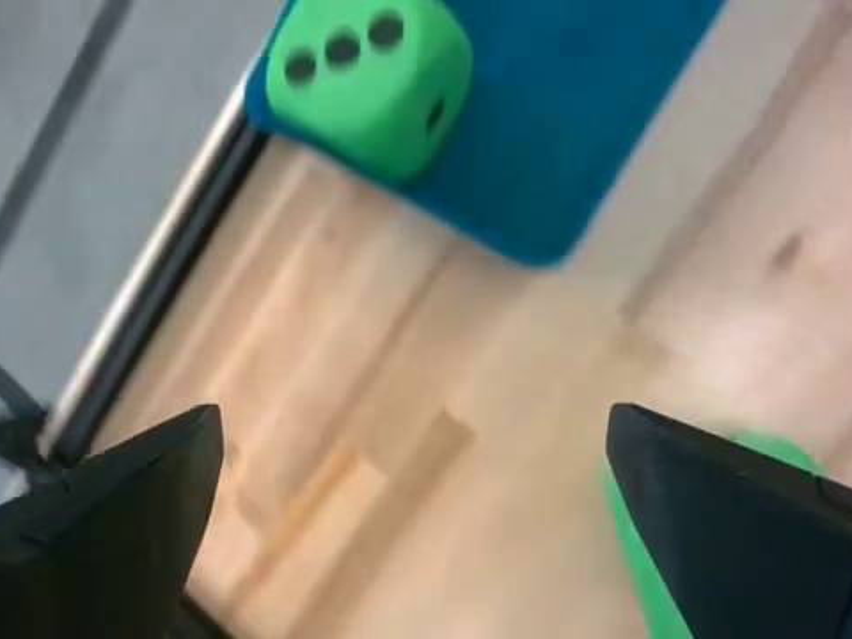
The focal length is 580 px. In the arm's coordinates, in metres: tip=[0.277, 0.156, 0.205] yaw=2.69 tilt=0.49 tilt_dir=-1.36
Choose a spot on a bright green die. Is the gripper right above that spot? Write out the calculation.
Bright green die: pixel (370, 55)
Going straight down, the gripper lands at: (510, 370)
Gap right in the picture ≈ -0.053 m
Gap up in the picture ≈ 0.146 m
Picture right, in the arm's axes = (cos(yaw), sin(yaw)) = (cos(2.69), sin(2.69)) = (-0.900, 0.436)
Picture up, in the arm's axes = (-sin(yaw), cos(yaw)) = (-0.436, -0.900)
Move = gap right * picture right + gap up * picture up = -0.053 * (-0.900, 0.436) + 0.146 * (-0.436, -0.900) = (-0.016, -0.155) m
Target = tip + move = (0.277, 0.156) + (-0.016, -0.155) = (0.261, 0.001) m
Distance to move = sqrt((-0.016)^2 + (-0.155)^2) = 0.156 m
Lined up (within 0.02 m)? 0.156 >= 0.02, so no
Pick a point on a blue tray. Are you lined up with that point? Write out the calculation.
Blue tray: pixel (579, 59)
Going straight down, the gripper lands at: (510, 370)
Gap right in the picture ≈ 0.039 m
Gap up in the picture ≈ 0.168 m
Picture right, in the arm's axes = (cos(yaw), sin(yaw)) = (cos(2.69), sin(2.69)) = (-0.900, 0.436)
Picture up, in the arm's axes = (-sin(yaw), cos(yaw)) = (-0.436, -0.900)
Move = gap right * picture right + gap up * picture up = 0.039 * (-0.900, 0.436) + 0.168 * (-0.436, -0.900) = (-0.108, -0.134) m
Target = tip + move = (0.277, 0.156) + (-0.108, -0.134) = (0.169, 0.022) m
Distance to move = sqrt((-0.108)^2 + (-0.134)^2) = 0.172 m
Lined up (within 0.02 m)? 0.172 >= 0.02, so no
